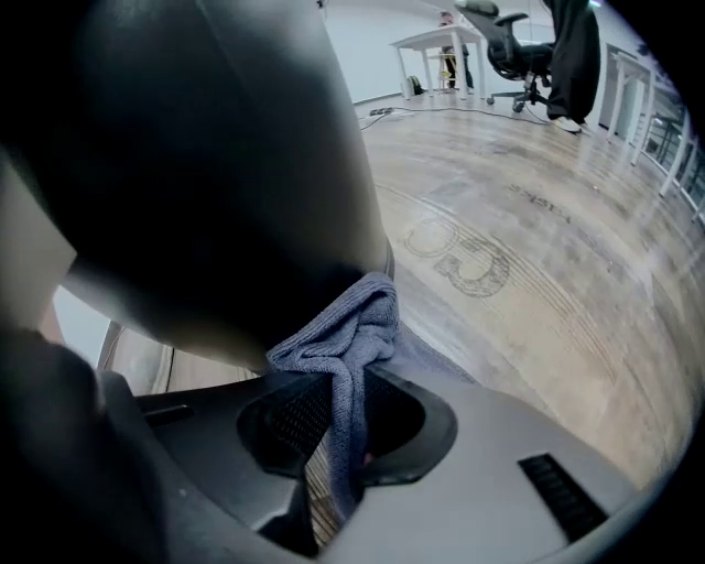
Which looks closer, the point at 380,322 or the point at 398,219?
the point at 380,322

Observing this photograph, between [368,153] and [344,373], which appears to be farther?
[368,153]

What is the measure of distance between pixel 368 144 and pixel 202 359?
0.631 metres

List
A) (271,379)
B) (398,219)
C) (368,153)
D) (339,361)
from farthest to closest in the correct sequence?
1. (368,153)
2. (398,219)
3. (339,361)
4. (271,379)

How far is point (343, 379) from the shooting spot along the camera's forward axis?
0.091 meters

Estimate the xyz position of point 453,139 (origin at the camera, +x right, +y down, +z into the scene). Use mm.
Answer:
(263, -359, 310)

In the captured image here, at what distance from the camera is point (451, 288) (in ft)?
0.422

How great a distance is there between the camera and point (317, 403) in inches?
3.10

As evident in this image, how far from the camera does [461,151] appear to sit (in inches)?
10.31

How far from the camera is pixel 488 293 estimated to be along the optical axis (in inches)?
4.50

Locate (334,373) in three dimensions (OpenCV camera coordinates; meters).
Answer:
(-0.009, 0.056, 0.091)

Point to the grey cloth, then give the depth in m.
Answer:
[349, 332], 0.103 m

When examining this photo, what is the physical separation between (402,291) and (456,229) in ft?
0.314

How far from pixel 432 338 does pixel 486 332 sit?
42 mm

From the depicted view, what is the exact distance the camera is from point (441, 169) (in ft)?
0.774

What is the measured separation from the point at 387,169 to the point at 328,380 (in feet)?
1.136

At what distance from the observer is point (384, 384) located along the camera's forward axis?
7.7cm

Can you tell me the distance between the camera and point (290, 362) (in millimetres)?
94
